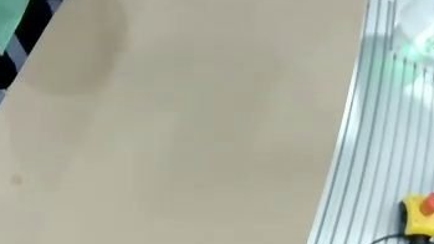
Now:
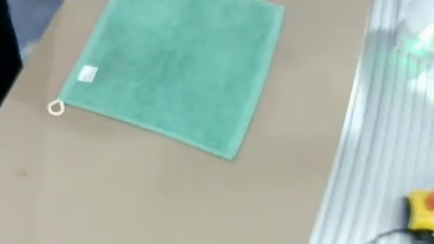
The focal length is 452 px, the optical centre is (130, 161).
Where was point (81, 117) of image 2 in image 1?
[77, 121]
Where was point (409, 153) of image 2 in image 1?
[405, 158]
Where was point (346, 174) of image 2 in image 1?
[341, 180]
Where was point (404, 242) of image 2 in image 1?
out of view
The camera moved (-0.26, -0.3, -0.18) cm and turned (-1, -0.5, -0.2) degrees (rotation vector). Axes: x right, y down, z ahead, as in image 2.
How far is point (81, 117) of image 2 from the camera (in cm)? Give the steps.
In image 1: (77, 121)
Lens distortion: small
Corrected for the turn = (77, 121) rotated by (1, 0.5, 0.2) degrees = (81, 113)
Parallax in y = 113 - 117 = -4 px, too small to triangulate
Depth by eye ≈ 80.0 cm
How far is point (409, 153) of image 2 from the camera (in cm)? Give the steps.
In image 1: (405, 158)
Lens distortion: too large to triangulate
Depth by eye ≈ 86.7 cm
